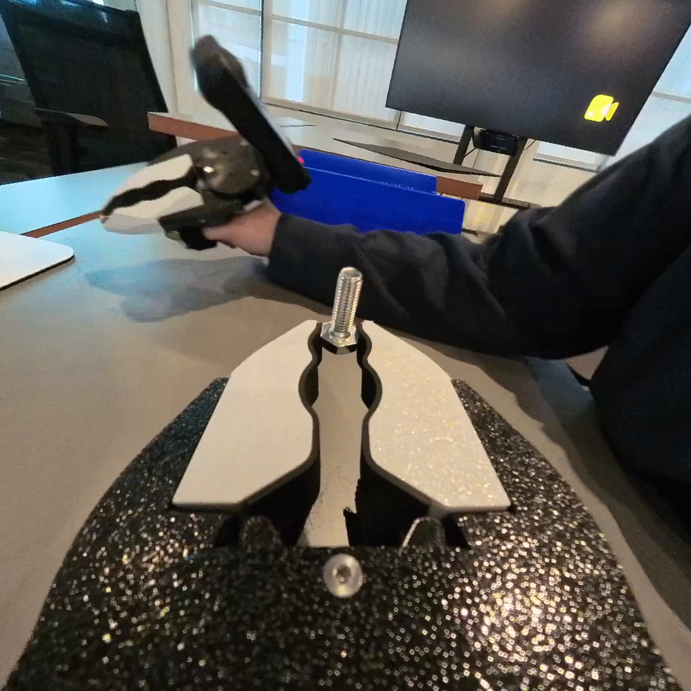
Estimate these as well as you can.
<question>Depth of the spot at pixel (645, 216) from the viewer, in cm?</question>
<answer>23.4 centimetres.</answer>
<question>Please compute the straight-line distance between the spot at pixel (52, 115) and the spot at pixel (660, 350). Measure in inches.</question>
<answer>53.0 inches.</answer>
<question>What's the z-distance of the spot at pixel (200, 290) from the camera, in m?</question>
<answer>0.328 metres.</answer>
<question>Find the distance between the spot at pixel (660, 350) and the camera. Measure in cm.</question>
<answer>22.5 centimetres.</answer>
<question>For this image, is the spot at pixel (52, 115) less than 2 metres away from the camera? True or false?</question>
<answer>True.</answer>
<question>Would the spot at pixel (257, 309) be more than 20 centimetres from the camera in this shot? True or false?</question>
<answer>True.</answer>
